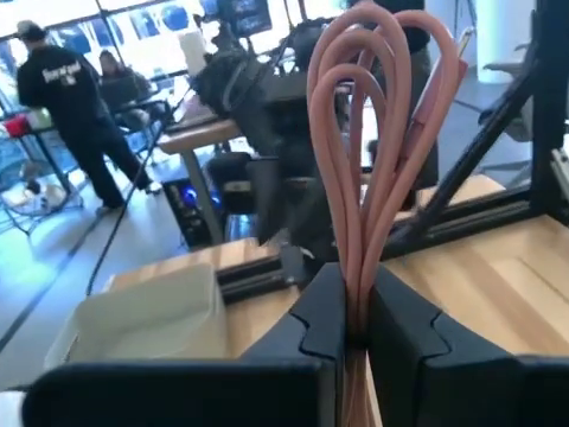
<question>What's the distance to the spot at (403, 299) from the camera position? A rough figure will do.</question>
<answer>8cm</answer>
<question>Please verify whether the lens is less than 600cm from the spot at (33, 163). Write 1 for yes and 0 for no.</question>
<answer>1</answer>
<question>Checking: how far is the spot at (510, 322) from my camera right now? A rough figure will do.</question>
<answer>41cm</answer>
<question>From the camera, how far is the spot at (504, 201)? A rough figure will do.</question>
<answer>60cm</answer>
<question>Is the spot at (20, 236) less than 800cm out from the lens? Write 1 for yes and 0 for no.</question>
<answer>1</answer>
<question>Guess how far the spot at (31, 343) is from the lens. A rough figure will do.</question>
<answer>217cm</answer>
